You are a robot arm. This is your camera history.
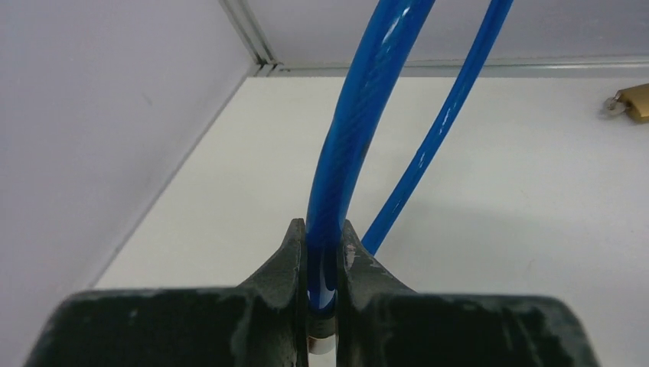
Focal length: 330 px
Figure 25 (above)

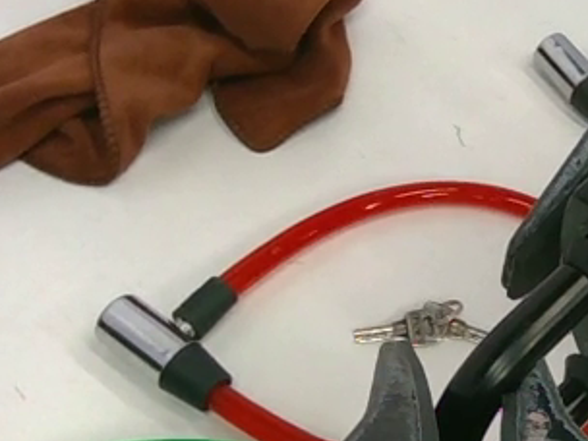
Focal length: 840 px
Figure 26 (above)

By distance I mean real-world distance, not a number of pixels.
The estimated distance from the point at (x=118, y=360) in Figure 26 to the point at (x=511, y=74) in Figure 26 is 283 millimeters.
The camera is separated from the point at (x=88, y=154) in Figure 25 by 401 millimeters.
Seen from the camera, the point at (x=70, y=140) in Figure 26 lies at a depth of 463 millimeters.
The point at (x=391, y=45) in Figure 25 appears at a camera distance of 81 millimeters.
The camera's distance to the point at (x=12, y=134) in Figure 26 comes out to 457 millimeters.
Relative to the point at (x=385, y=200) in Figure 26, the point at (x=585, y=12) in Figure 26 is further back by 109 millimeters.
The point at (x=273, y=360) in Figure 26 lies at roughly 392 millimeters from the camera.
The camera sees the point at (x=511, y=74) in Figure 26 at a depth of 509 millimeters.
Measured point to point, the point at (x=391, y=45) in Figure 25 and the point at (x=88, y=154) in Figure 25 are 446 millimeters apart.
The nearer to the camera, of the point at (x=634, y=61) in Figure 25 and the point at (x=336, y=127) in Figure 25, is the point at (x=336, y=127) in Figure 25.
